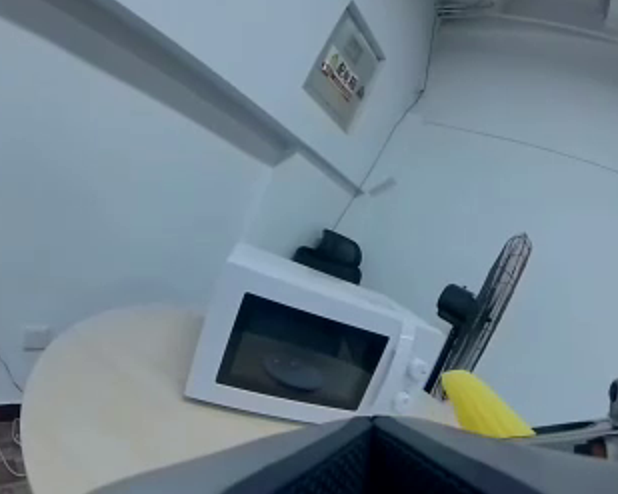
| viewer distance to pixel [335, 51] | 140 centimeters. |
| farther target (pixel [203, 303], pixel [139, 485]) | Pixel [203, 303]. |
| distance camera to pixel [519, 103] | 154 centimeters. |
